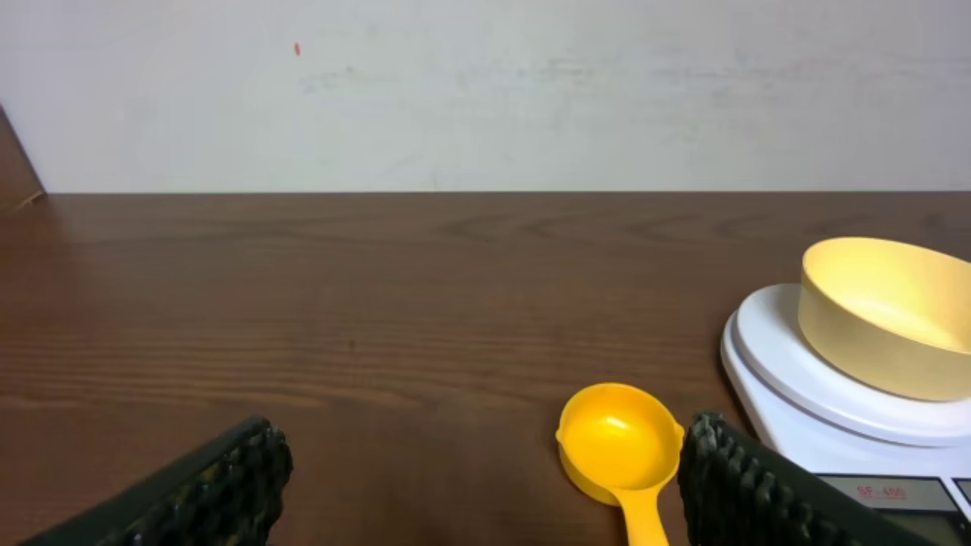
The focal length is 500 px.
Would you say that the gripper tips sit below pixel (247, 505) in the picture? No
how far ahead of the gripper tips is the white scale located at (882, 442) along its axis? 126 mm
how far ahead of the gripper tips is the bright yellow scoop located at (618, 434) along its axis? 144 mm
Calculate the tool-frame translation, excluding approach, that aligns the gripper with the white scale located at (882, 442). Right 212 mm, then down 125 mm
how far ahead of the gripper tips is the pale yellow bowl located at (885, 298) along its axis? 210 mm
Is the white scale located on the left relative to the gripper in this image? No
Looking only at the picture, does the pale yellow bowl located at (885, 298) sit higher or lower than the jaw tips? Higher
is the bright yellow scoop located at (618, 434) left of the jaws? No
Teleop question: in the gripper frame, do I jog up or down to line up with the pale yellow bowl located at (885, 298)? Down
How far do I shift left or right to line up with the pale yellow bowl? Right 259 mm
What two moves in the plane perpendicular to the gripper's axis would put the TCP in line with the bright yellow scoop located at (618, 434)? Right 74 mm, then down 136 mm
